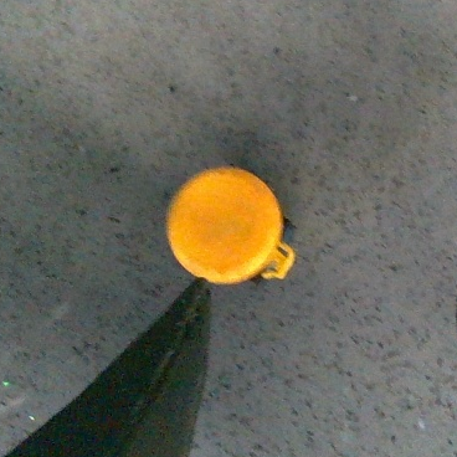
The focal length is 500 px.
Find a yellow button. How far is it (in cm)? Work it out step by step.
Pixel: (224, 215)
Endpoints: (167, 233), (282, 218)
Apparent size = sqrt((282 - 167)**2 + (233 - 218)**2) = 116 px
True size ~ 3.7 cm
Distance = focal length * true size / apparent size = 500 * 3.7 / 116 = 15.9 cm
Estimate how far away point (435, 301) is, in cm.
21.8
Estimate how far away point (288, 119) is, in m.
0.241
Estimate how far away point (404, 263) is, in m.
0.223
